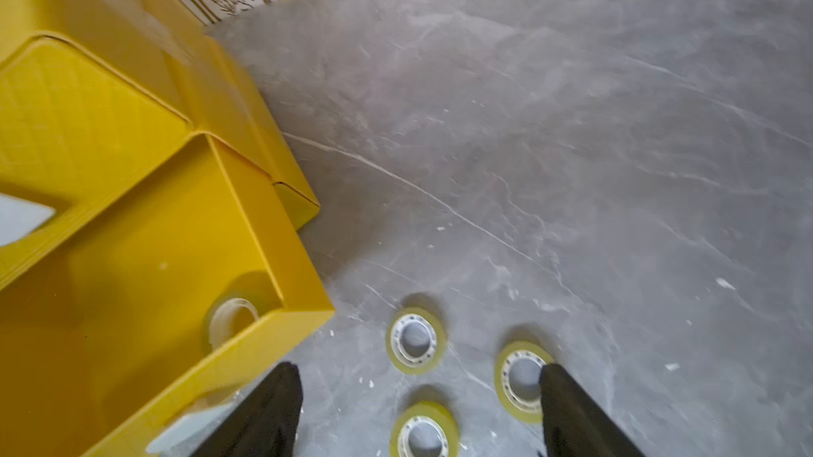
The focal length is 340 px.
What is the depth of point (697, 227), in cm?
25.4
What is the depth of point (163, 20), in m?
0.250
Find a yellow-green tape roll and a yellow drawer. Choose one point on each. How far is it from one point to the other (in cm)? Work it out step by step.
Yellow-green tape roll: pixel (426, 417), depth ~ 24.1 cm
Yellow drawer: pixel (96, 359), depth ~ 24.6 cm
Difference across the image ~ 24.6 cm
Depth difference = 24.6 - 24.1 = 0.5 cm
Total distance = sqrt(difference across the image**2 + depth difference**2) = sqrt(24.6**2 + 0.5**2) = 24.6 cm
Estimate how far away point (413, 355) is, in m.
0.272
